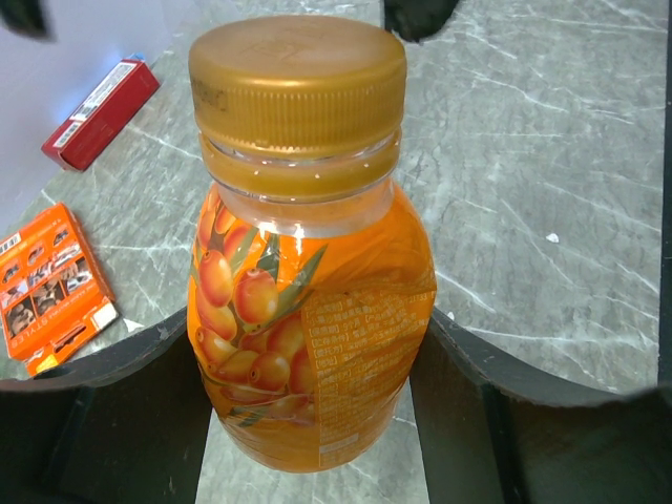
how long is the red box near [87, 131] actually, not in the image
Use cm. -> I'd say 19.2 cm.
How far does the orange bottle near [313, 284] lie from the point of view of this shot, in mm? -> Roughly 80 mm.
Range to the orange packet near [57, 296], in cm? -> It's roughly 40.6 cm from the lens.
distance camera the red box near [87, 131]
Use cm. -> Somewhere near 55.2 cm.
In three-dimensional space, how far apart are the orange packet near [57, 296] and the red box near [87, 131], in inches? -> About 10.3 in, straight-line.
